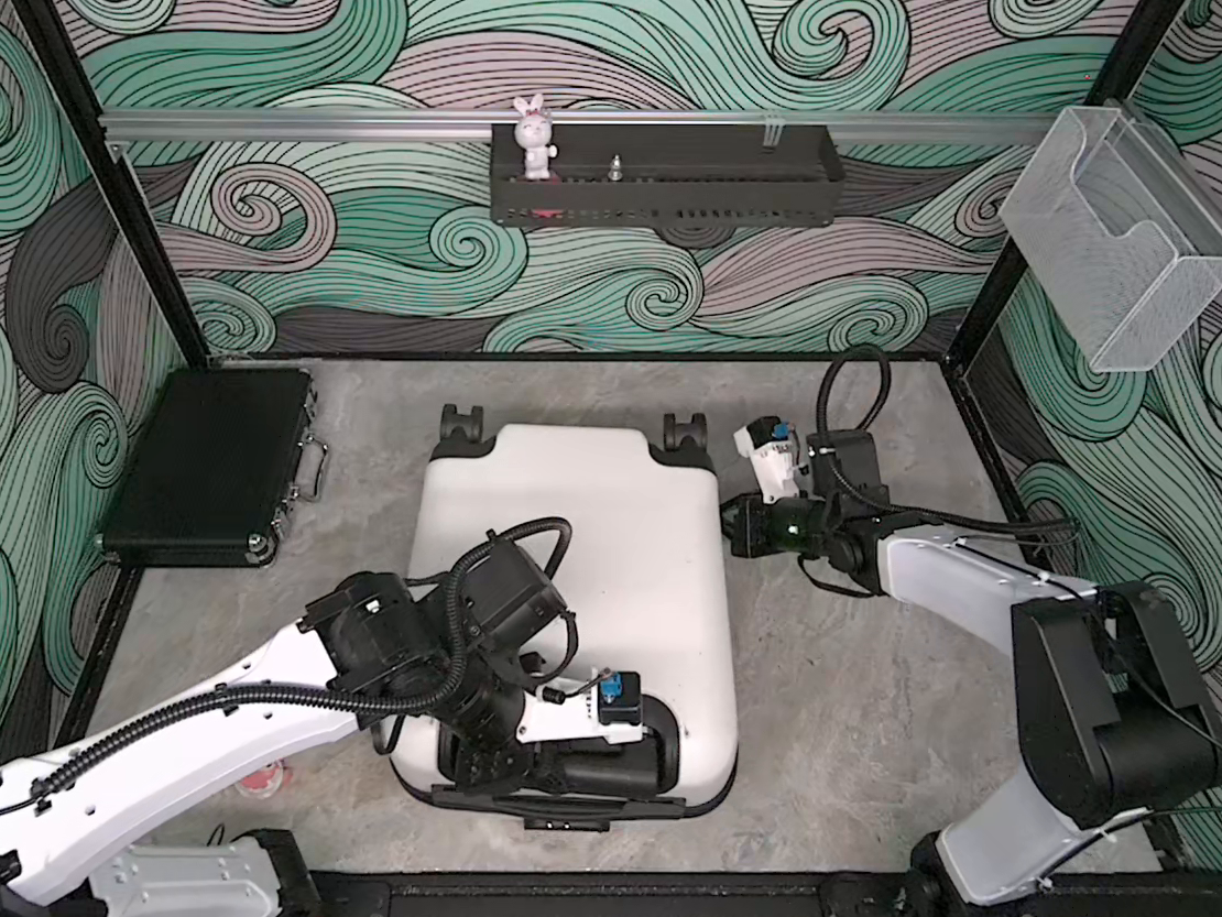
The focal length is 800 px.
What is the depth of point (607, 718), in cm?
57.2
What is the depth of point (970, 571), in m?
0.582
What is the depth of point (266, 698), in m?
0.447
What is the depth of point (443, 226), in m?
1.115
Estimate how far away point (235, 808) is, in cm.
81.8
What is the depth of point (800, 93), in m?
0.960
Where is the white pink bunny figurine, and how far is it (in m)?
(533, 127), 0.902 m
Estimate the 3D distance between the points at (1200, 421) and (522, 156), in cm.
77.4
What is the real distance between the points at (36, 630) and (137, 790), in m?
0.592
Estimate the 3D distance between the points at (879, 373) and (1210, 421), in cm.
33.5
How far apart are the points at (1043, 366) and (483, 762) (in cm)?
92.7
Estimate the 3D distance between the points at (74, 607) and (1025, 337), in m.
1.295
